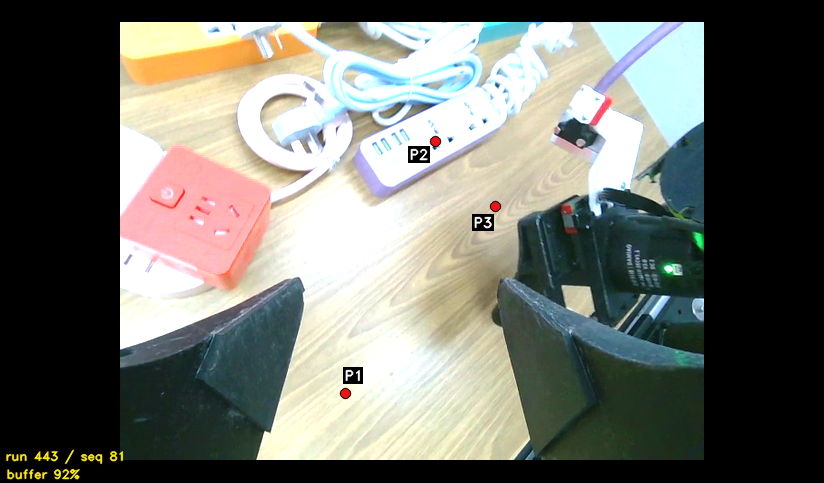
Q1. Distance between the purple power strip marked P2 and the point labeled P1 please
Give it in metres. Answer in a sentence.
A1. They're about 0.236 meters apart.

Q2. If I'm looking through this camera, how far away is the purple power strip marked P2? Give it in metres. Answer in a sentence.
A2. It's about 0.338 meters away.

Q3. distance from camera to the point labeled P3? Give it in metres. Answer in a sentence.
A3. It's roughly 0.392 meters from the lens.

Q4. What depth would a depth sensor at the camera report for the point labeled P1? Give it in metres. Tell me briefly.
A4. Approximately 0.285 meters.

